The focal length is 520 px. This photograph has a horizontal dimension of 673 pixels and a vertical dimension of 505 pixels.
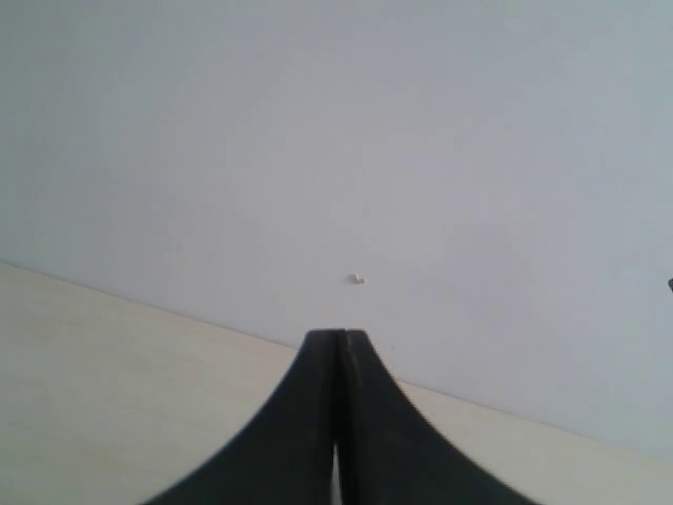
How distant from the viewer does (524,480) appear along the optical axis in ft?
2.034

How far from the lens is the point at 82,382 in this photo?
1.634ft

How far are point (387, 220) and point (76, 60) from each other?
403mm

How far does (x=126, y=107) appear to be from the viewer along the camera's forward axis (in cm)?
59.8

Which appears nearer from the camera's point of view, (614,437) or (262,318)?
(262,318)

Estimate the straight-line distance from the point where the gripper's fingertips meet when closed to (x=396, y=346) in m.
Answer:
0.627

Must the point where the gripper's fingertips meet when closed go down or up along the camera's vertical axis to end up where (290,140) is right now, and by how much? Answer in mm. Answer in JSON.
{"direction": "up", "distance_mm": 138}

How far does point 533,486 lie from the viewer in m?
0.614

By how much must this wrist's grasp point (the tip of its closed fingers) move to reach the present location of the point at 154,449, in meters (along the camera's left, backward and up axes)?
(0.158, -0.332, -0.159)

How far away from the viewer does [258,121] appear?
0.610 m

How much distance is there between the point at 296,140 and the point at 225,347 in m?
0.274

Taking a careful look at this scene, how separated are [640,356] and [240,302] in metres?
0.577

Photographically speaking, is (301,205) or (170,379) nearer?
(170,379)

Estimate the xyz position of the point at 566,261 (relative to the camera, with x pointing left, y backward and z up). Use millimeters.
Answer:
(-308, -693, -43)

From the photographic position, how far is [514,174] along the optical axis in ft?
2.128

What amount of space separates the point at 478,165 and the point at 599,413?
0.443 meters

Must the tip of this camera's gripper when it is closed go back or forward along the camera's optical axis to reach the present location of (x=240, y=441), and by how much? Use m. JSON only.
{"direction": "back", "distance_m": 0.047}

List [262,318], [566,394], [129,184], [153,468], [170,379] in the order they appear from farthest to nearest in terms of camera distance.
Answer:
[566,394] → [262,318] → [129,184] → [170,379] → [153,468]

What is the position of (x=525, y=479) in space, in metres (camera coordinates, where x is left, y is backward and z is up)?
(-0.227, -0.623, -0.298)

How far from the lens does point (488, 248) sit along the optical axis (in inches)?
26.84

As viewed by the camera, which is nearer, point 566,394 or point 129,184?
point 129,184

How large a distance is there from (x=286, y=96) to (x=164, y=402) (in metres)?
0.355

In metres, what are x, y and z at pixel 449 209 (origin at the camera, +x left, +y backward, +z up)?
(-0.147, -0.660, 0.025)

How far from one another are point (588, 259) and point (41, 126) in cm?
69.9

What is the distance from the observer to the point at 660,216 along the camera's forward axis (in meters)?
0.678

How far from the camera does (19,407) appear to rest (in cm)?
44.0

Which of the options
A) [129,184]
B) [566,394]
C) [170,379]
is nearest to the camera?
[170,379]
